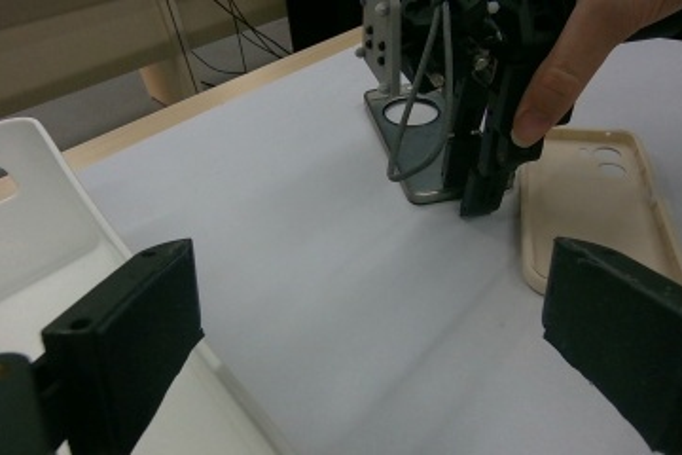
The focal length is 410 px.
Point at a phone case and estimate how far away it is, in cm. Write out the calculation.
Position in the image: (592, 203)
Edge pixels: (519, 211), (661, 207)
Span in the image = √((661 − 519)² + (211 − 207)²) = 142 px
True span ≈ 9.0 cm
Distance from the camera = focal length × true span / span in the image = 410 × 9.0 / 142 = 26.0 cm
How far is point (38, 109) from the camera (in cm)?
213.9
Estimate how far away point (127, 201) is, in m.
0.328
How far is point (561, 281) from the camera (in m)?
0.088
